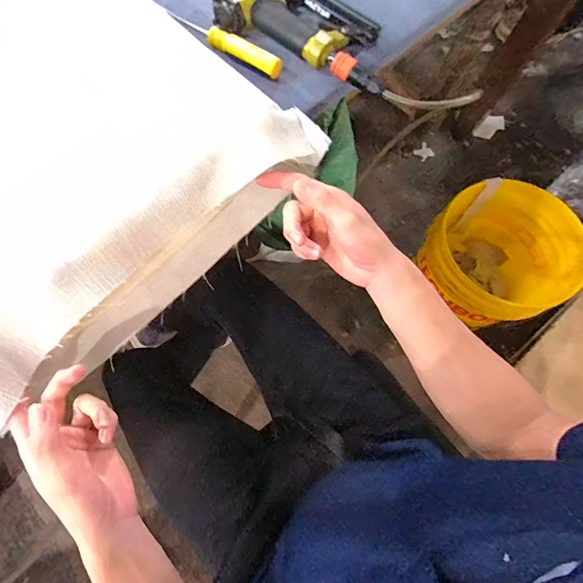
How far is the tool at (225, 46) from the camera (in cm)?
53.0
